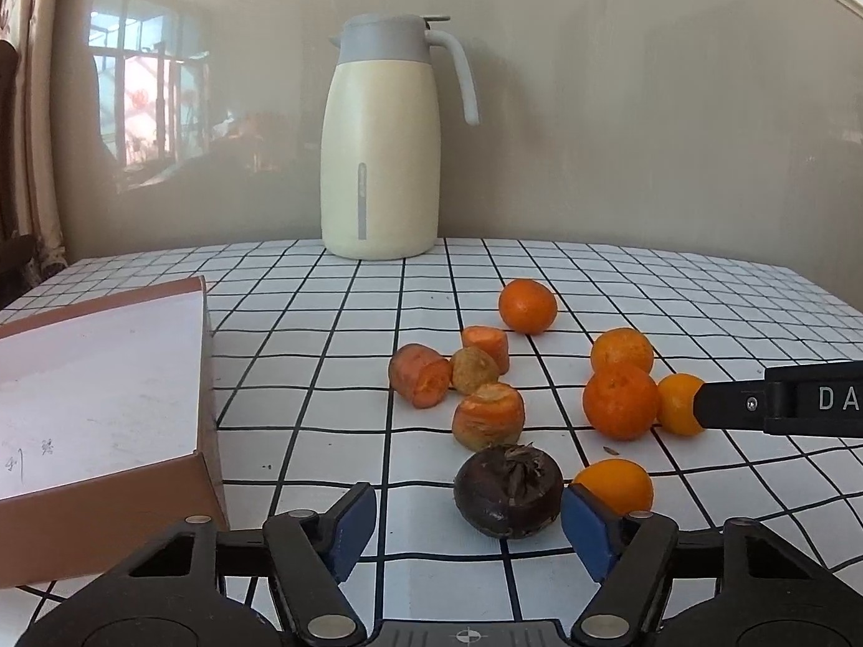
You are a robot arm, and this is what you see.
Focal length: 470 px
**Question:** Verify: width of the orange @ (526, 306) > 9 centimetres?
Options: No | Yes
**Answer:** No

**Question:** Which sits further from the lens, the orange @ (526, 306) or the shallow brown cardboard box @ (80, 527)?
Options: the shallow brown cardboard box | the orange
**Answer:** the orange

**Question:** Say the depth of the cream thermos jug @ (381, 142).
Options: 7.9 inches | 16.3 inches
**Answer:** 16.3 inches

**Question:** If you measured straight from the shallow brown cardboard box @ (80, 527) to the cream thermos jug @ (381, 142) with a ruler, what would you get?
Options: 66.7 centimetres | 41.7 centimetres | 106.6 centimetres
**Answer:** 41.7 centimetres

